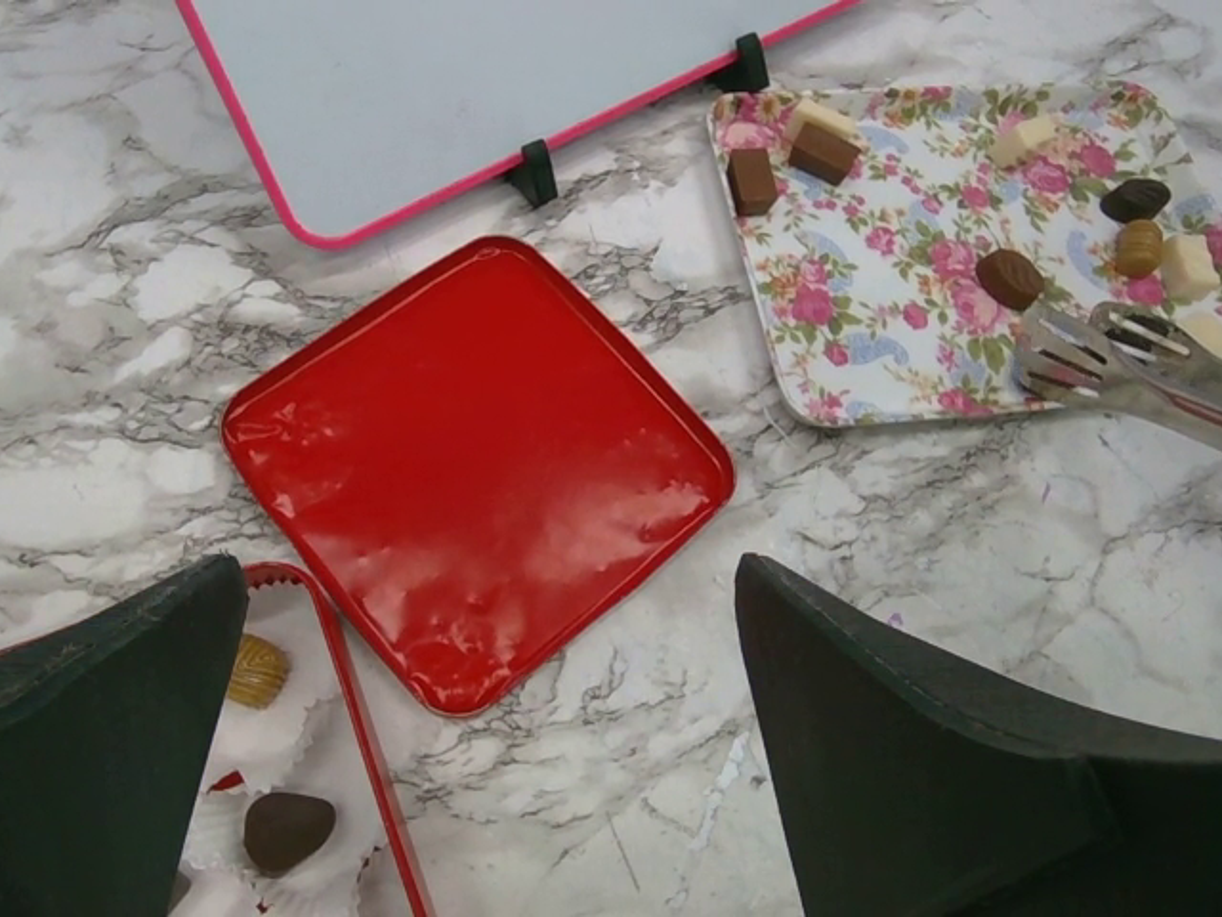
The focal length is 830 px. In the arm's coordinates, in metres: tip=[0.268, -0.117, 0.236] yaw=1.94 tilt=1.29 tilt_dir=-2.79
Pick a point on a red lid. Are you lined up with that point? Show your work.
Red lid: at (482, 467)
Going straight down, the gripper lands at: (463, 724)
Gap right in the image ≈ 0.005 m
Gap up in the image ≈ 0.116 m
Image right, in the arm's axes = (cos(yaw), sin(yaw)) = (cos(1.94), sin(1.94)) = (-0.361, 0.933)
Image up, in the arm's axes = (-sin(yaw), cos(yaw)) = (-0.933, -0.361)
Move = gap right × image right + gap up × image up = 0.005 × (-0.361, 0.933) + 0.116 × (-0.933, -0.361) = (-0.110, -0.037) m
Target = tip + move = (0.268, -0.117) + (-0.110, -0.037) = (0.158, -0.154) m
Length of the move = √((-0.110)² + (-0.037)²) = 0.116 m
Lined up (within 0.02 m)? 0.116 ≥ 0.02, so no
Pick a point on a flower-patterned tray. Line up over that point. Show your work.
Flower-patterned tray: at (886, 325)
Going straight down, the gripper lands at: (463, 724)
Gap right in the image ≈ 0.220 m
Gap up in the image ≈ 0.205 m
Image right, in the arm's axes = (cos(yaw), sin(yaw)) = (cos(1.94), sin(1.94)) = (-0.361, 0.933)
Image up, in the arm's axes = (-sin(yaw), cos(yaw)) = (-0.933, -0.361)
Move = gap right × image right + gap up × image up = 0.220 × (-0.361, 0.933) + 0.205 × (-0.933, -0.361) = (-0.271, 0.131) m
Target = tip + move = (0.268, -0.117) + (-0.271, 0.131) = (-0.003, 0.014) m
Length of the move = √((-0.271)² + 0.131²) = 0.301 m
Already lined up (within 0.02 m)? 0.301 ≥ 0.02, so no
